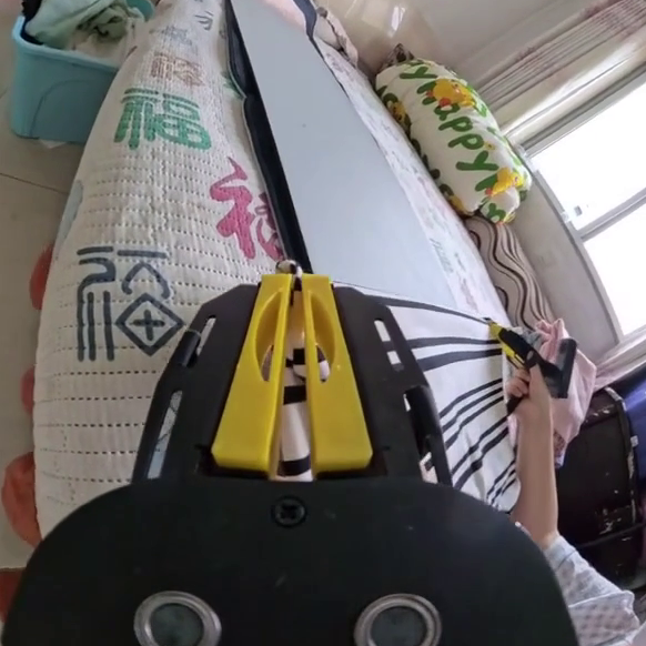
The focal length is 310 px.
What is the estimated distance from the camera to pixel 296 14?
912mm

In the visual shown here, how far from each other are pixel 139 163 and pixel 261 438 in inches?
9.45

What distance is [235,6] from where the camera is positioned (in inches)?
19.35

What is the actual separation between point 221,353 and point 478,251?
1744 mm

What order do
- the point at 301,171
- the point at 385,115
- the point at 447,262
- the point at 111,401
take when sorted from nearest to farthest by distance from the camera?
the point at 111,401, the point at 301,171, the point at 447,262, the point at 385,115

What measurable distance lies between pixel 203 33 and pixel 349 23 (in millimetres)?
1722

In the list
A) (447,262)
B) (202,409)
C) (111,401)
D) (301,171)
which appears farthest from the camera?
(447,262)

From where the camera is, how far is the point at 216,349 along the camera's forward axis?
3.41 inches

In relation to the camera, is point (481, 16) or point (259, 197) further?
point (481, 16)

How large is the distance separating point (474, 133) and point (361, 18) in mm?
1081

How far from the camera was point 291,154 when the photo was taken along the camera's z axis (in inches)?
13.71

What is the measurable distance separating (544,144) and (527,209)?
2.136ft

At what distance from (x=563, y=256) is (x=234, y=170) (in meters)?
2.026

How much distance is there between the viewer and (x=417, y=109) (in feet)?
4.576

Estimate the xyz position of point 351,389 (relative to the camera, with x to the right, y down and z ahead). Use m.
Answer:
(0.007, 0.017, 0.081)

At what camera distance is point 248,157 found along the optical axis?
300 mm

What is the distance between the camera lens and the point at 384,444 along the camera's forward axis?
0.070 metres

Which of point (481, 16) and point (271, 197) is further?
point (481, 16)

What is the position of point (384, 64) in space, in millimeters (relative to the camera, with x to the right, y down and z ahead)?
(456, -1684, 1585)

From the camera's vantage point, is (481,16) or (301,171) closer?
(301,171)

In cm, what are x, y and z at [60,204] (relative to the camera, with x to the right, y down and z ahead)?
(-59.6, -24.2, 50.9)

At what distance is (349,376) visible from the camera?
0.084 metres

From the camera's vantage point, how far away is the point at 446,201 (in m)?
1.436
